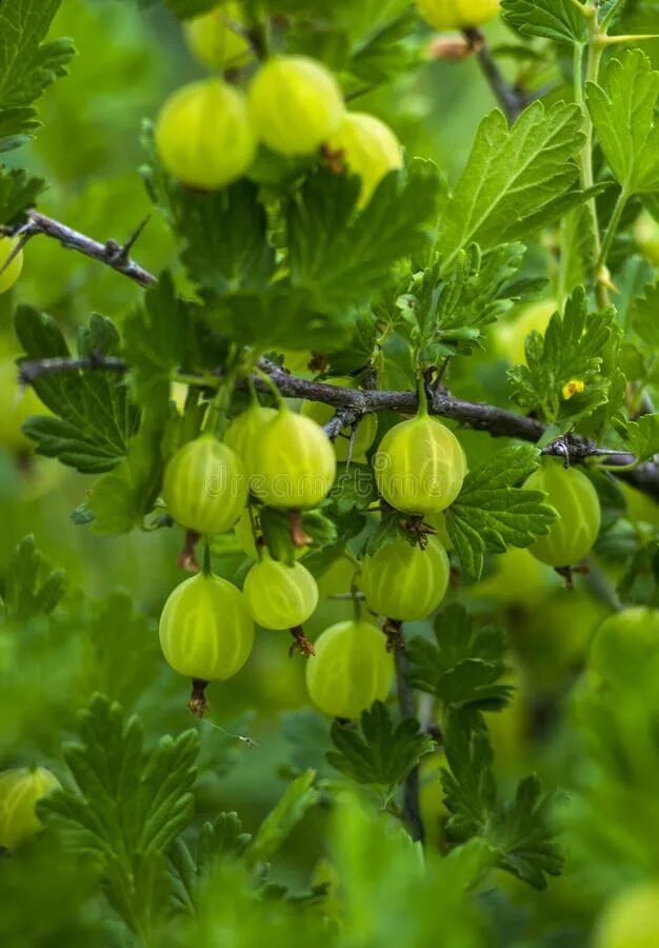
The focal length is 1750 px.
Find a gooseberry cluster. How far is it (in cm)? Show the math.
Location: (263, 114)
Endpoints: (175, 93), (400, 150)
Apparent size = sqrt((400 - 175)**2 + (150 - 93)**2) = 232 px
Actual size ~ 3.7 cm
Distance from the camera = focal length * actual size / apparent size = 1750 * 3.7 / 232 = 27.9 cm
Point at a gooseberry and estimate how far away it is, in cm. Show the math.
Location: (206, 629)
Endpoints: (201, 573), (211, 680)
Apparent size = sqrt((211 - 201)**2 + (680 - 573)**2) = 107 px
Actual size ~ 1.9 cm
Distance from the camera = focal length * actual size / apparent size = 1750 * 1.9 / 107 = 31.1 cm
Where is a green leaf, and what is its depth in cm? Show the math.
Location: (125, 805)
Endpoints: (115, 704), (138, 929)
Apparent size = sqrt((138 - 115)**2 + (929 - 704)**2) = 226 px
Actual size ~ 4.0 cm
Distance from the camera = focal length * actual size / apparent size = 1750 * 4.0 / 226 = 31.0 cm
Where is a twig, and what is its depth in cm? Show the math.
Location: (415, 771)
Endpoints: (400, 649), (419, 841)
Apparent size = sqrt((419 - 400)**2 + (841 - 649)**2) = 193 px
Actual size ~ 4.2 cm
Distance from the camera = focal length * actual size / apparent size = 1750 * 4.2 / 193 = 38.1 cm
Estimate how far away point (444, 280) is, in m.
0.333
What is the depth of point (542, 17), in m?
0.361
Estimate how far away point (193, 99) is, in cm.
27.8
